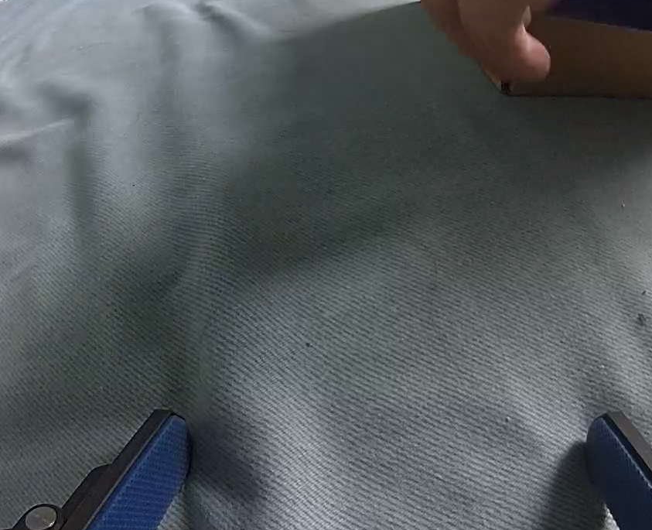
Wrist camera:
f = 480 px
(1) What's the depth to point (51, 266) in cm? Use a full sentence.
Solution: The camera depth at point (51, 266) is 15.3 centimeters.
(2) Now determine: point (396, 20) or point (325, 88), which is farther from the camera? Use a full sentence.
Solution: Between point (396, 20) and point (325, 88), the one lying at greater depth is point (396, 20).
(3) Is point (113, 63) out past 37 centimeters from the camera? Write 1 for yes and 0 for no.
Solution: 0
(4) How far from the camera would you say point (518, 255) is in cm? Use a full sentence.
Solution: Measured from the camera, point (518, 255) is 13.4 centimeters away.
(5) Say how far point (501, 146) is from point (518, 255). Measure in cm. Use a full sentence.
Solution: As the crow flies, point (501, 146) to point (518, 255) is 5.4 centimeters.
